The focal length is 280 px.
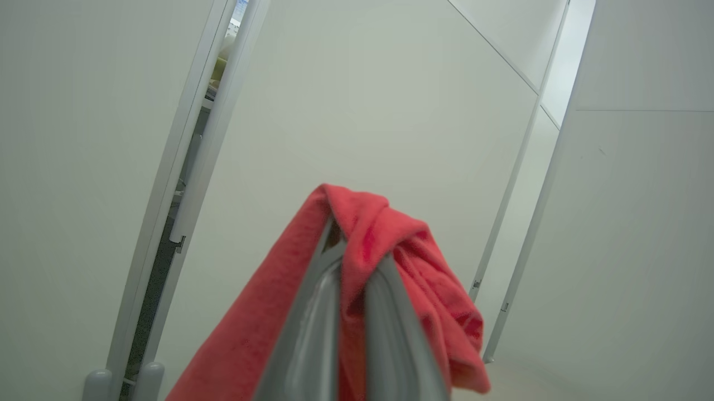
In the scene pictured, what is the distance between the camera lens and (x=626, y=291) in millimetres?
717

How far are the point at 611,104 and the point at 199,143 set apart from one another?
45.35 inches

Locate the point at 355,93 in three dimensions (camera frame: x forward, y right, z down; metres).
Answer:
(0.625, 0.000, -0.240)

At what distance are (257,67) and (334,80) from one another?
0.539 feet

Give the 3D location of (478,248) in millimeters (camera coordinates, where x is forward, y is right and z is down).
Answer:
(1067, 484, 198)

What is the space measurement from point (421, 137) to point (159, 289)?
711mm

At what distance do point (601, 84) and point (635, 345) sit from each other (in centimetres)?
78.6

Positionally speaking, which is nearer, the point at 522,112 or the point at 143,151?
the point at 143,151

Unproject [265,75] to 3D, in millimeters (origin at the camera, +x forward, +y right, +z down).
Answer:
(511, -168, -233)

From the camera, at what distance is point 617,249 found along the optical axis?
2.455 feet

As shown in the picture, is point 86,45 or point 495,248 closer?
point 86,45

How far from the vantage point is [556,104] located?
1082 millimetres

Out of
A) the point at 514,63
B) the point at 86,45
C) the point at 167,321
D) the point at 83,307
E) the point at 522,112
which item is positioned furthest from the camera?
the point at 522,112

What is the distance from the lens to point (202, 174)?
0.493 m

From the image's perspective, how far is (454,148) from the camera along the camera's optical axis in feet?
2.863

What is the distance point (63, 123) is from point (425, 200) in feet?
2.654

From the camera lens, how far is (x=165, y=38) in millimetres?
413

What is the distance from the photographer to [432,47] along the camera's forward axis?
0.719m

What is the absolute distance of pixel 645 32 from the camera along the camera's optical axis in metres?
0.763

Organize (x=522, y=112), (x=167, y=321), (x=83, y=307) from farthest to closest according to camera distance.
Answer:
(x=522, y=112) > (x=167, y=321) > (x=83, y=307)

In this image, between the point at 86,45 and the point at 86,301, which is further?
the point at 86,301

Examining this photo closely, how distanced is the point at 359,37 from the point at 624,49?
87.6 cm

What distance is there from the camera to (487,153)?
0.986 meters
